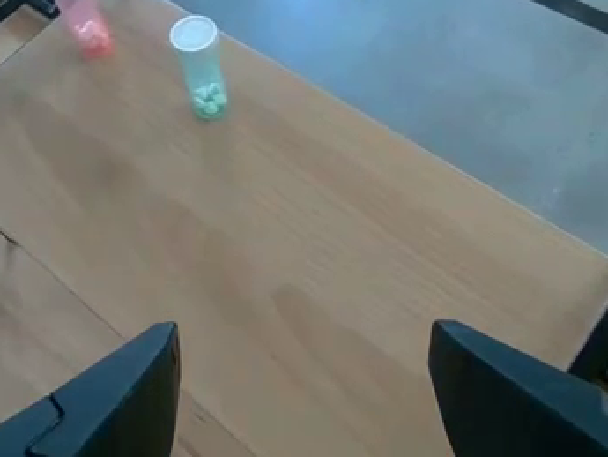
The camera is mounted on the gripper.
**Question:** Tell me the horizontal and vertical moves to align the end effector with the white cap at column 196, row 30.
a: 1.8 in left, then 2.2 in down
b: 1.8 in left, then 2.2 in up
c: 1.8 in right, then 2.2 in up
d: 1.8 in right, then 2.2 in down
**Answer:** b

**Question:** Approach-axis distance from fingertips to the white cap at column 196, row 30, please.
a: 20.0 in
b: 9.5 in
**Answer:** b

